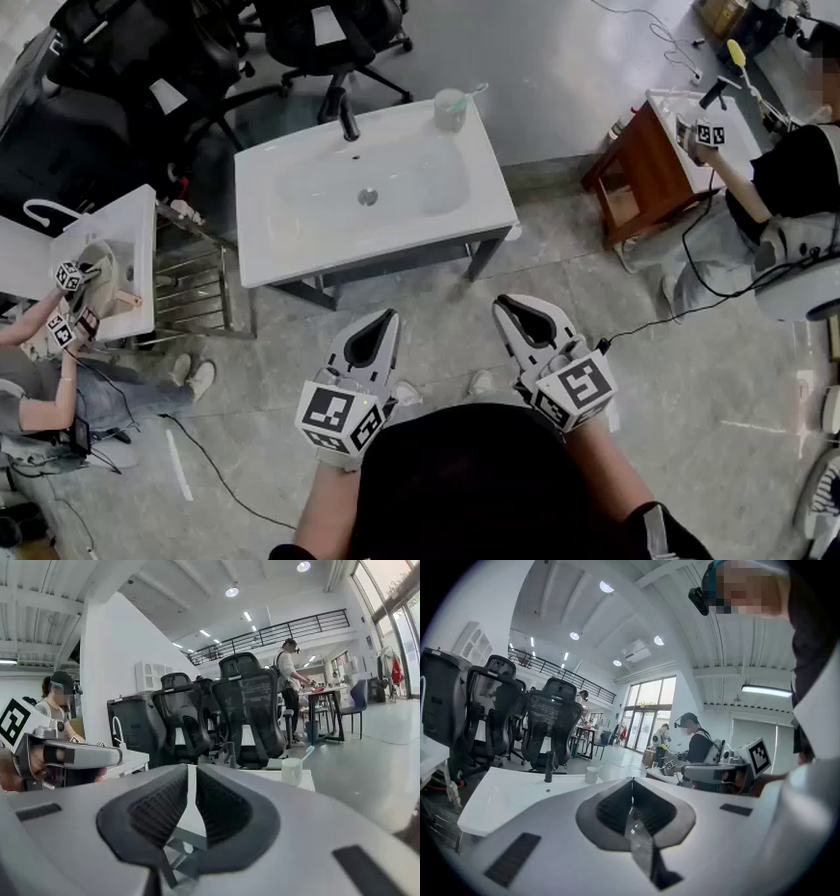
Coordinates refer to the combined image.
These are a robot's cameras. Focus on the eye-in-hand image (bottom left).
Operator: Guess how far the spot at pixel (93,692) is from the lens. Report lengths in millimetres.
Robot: Somewhere near 1268 mm.
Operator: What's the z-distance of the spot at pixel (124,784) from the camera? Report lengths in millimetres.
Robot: The camera is 73 mm from the spot at pixel (124,784).
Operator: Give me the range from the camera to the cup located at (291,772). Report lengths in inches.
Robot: Close to 21.3 in.
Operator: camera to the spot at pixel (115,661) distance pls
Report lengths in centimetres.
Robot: Close to 214.7 cm.
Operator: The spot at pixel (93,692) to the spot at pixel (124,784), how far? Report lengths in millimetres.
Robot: 1752 mm or so.
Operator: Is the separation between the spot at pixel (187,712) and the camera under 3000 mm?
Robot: Yes.
